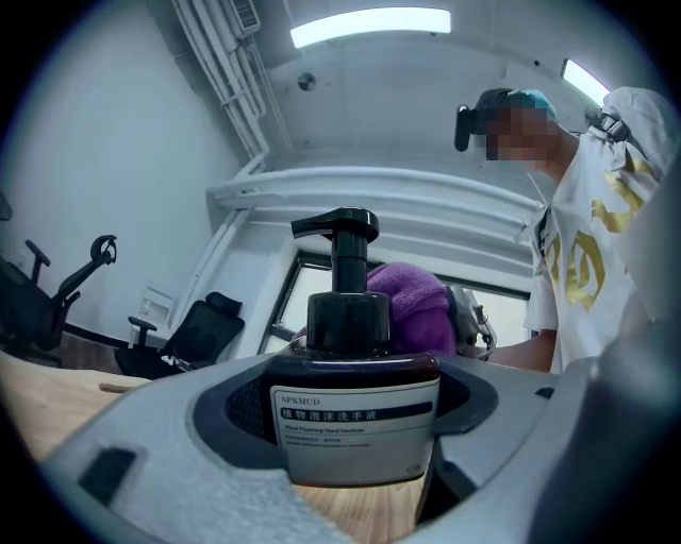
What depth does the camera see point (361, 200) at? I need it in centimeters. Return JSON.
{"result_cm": 114.1}
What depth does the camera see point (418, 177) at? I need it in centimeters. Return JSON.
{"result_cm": 85.3}
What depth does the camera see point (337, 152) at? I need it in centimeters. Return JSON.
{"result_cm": 180.2}
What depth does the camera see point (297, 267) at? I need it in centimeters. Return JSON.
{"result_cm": 164.5}
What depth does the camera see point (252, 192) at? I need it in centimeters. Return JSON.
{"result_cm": 142.7}
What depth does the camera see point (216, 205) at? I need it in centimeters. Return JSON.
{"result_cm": 157.1}
